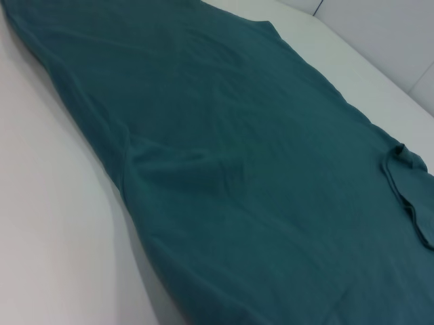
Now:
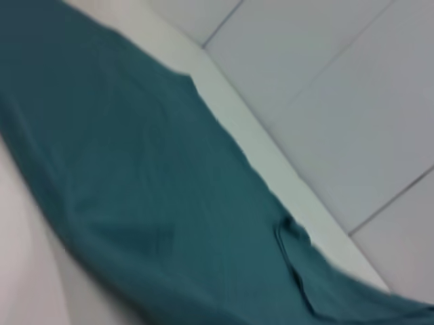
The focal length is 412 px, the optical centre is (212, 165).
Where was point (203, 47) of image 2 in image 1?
[315, 12]
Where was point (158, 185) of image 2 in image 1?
[330, 250]
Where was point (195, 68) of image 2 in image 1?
[315, 45]
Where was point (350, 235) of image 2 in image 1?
out of view
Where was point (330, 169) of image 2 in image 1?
out of view
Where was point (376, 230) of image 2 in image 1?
out of view
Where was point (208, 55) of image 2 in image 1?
[323, 21]
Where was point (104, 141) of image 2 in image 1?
[255, 210]
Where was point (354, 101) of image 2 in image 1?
out of view
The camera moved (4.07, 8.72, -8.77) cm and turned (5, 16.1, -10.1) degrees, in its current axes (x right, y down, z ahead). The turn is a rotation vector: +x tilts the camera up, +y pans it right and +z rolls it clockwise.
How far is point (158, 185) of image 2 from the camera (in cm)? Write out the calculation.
Same point in image 1: (330, 250)
Lens distortion: small
Without the rotation = (330, 250) rotated by (-5, -16.1, 10.1) degrees = (193, 294)
Parallax in y = 294 − 185 = 109 px
Pixels from centre = 294 − 165 = 129 px
Depth = (focal length × move down − pixels from centre × move ahead) ÷ parallax = (412 × 8.72 − 129 × (-8.77)) ÷ 109 = (3592.64 − (-1131.33)) ÷ 109 = 4723.97 ÷ 109 = 43.3 cm
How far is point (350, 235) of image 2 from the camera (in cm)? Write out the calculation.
Same point in image 1: out of view, so can't triangulate
Depth ≈ 97.1 cm
